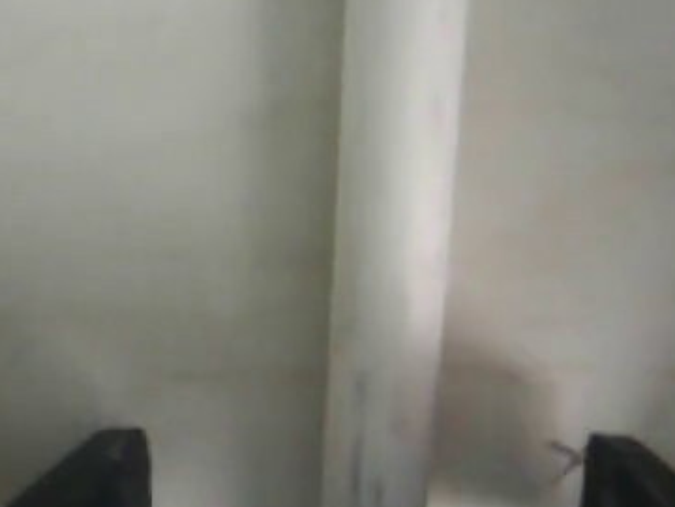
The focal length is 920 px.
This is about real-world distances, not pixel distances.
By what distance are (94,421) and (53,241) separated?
0.081 feet

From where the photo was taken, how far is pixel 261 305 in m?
0.120

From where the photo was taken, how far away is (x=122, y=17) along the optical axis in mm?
110

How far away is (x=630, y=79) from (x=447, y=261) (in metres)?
0.032

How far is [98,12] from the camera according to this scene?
0.359ft

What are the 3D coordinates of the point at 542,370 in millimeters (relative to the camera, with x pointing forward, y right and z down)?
(124, 28, 16)

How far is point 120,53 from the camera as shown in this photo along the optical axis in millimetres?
111

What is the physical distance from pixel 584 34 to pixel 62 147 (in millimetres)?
65

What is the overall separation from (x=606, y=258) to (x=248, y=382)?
1.96 inches

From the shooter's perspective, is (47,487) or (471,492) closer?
(47,487)

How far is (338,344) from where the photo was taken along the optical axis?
121 millimetres

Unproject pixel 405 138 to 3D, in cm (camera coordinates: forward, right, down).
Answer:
(11.4, 0.9, -1.4)

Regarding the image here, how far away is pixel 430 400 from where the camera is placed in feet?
0.408

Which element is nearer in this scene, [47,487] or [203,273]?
[47,487]

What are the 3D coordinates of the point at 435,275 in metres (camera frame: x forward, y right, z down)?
(0.119, 0.013, 0.003)

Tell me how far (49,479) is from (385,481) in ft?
0.153

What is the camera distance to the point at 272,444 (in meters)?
0.125

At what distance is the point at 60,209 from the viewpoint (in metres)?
0.115

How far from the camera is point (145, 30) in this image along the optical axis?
0.110 metres

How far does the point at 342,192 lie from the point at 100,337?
0.119 feet
